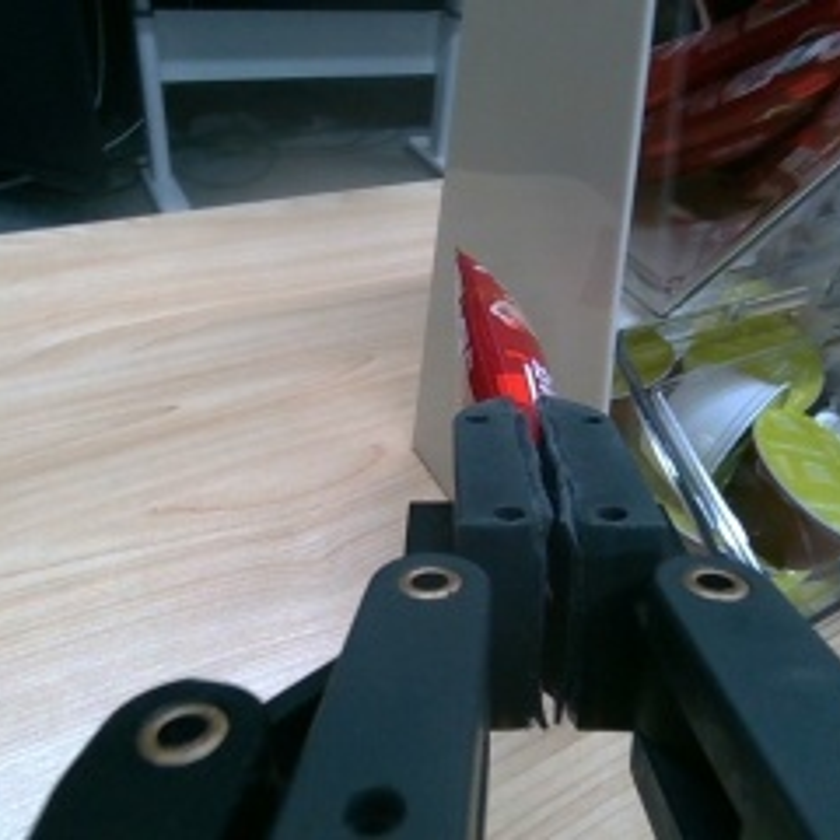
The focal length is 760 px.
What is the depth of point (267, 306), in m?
0.405
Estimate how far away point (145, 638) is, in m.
0.254
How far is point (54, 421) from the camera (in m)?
0.321
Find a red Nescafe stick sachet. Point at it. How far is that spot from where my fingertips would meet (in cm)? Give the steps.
Where the fingertips would meet: pixel (516, 471), depth ≈ 11.4 cm
Red Nescafe stick sachet: pixel (498, 351), depth ≈ 14.8 cm
Ahead = object depth − fingertip depth = 14.8 − 11.4 = 3.4 cm
Right of the fingertips ≈ -0.1 cm
Down from the fingertips ≈ -2.1 cm
Distance = √(ahead² + right² + down²) = √(3.4² + (-0.1)² + (-2.1)²) = 4.0 cm
